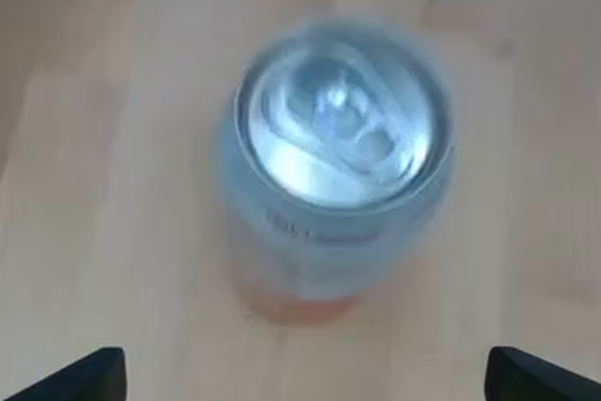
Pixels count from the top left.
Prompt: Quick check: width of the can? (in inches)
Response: I'd say 2.3 inches.

